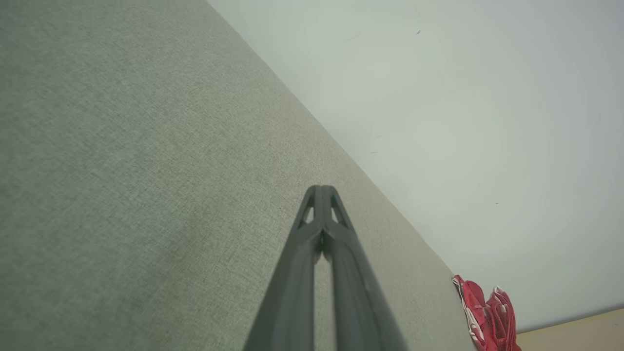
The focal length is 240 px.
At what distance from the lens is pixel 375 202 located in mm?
444

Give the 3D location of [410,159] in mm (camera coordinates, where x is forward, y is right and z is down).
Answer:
(678, 285, -76)

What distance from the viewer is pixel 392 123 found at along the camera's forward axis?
2.053 ft

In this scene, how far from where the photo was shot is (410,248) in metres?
0.449

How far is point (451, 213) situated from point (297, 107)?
0.651m

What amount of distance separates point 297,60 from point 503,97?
0.515m

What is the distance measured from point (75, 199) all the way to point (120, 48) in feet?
0.469

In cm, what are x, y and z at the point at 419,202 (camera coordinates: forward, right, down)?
(75.9, 34.6, 5.6)

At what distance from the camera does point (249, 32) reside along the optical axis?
53.7cm

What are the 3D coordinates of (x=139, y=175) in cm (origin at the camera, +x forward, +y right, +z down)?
(15.0, -11.3, -0.6)

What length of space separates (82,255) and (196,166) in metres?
0.091

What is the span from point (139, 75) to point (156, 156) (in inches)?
3.17

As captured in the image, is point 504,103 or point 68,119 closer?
point 68,119

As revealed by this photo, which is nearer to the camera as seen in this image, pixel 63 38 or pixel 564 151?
pixel 63 38

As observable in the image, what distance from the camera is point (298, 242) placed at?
75 millimetres

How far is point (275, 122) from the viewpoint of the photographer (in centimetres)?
30.3

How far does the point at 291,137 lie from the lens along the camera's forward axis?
0.314 metres

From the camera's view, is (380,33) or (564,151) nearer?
(380,33)

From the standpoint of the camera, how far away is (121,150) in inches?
5.87

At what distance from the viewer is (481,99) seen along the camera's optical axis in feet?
1.865

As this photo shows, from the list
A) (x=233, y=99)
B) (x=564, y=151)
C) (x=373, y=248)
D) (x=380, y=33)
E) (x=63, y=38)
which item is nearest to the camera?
(x=63, y=38)

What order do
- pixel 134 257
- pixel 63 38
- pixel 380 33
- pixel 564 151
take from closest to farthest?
pixel 134 257 < pixel 63 38 < pixel 380 33 < pixel 564 151

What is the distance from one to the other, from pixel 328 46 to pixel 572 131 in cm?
67.4
